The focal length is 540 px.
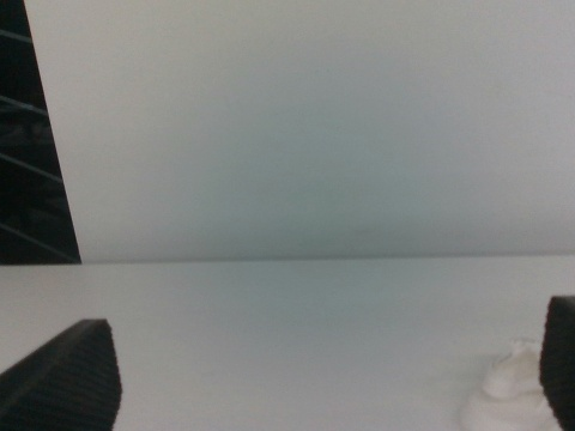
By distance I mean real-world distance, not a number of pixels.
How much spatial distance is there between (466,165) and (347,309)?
23.5 centimetres

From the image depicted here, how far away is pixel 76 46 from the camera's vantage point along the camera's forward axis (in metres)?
0.60

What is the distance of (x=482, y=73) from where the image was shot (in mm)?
590

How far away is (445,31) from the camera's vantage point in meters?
0.58

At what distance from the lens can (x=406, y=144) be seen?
0.63m

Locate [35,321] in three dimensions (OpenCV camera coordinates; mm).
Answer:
(-248, 104, 548)

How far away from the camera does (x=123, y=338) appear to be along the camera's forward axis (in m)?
0.51

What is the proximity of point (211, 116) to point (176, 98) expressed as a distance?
43 millimetres

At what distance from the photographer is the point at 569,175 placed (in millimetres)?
630

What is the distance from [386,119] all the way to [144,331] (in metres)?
0.34

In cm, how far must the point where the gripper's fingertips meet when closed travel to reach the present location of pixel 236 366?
36.4

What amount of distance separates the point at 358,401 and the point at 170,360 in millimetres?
169

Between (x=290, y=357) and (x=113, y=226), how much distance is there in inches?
12.84

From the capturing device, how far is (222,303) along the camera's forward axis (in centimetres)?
56.0

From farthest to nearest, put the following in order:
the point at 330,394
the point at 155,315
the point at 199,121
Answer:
the point at 199,121, the point at 155,315, the point at 330,394

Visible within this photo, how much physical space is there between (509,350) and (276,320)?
0.700 ft

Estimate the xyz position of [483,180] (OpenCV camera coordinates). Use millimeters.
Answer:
(234, -42, 639)

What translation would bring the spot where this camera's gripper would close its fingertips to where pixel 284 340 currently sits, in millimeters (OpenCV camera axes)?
(-12, 85, 377)

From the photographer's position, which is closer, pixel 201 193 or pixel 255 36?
pixel 255 36

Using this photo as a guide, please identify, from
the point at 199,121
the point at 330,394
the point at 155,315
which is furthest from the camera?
the point at 199,121

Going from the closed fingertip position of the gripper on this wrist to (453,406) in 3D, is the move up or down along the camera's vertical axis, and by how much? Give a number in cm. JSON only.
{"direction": "down", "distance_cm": 11.7}

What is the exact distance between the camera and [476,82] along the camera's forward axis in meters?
0.59

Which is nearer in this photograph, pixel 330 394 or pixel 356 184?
pixel 330 394

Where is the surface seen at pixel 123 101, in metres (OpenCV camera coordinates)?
(-0.184, -0.129, 0.623)

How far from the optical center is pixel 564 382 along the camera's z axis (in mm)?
107

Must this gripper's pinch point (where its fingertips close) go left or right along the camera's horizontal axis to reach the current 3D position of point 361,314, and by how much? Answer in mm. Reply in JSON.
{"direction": "right", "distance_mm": 63}

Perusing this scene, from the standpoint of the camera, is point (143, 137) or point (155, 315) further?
point (143, 137)
